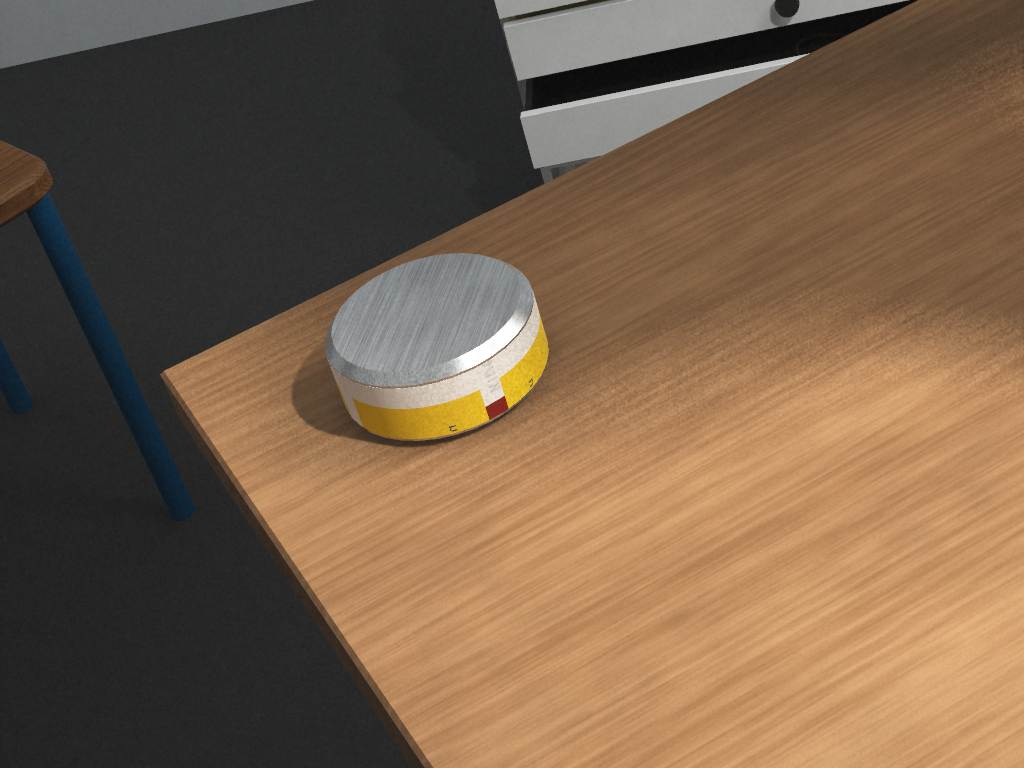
Is the surface at (399,521) more distant from the camera than 4 ft?
No.
Determine the additional camera distance of the surface at (546,18) over the can near (437,347). Give it in feet.
Something like 4.5 ft.
From the camera, how far is the surface at (515,381)? Give it in feet.
Roughly 2.3 ft.
Could you work out the distance between the surface at (515,381) and the can near (437,347)? Give it in feet.
About 0.1 ft.
Please tell me the depth of the surface at (468,208) as seen from the camera. Give it in feet.
Estimated at 8.0 ft.
distance from camera to the surface at (662,0)? Give it in feet.
Close to 6.7 ft.
For the log: distance between the surface at (546,18) and the surface at (896,283)? Give it in feet.
4.6 ft
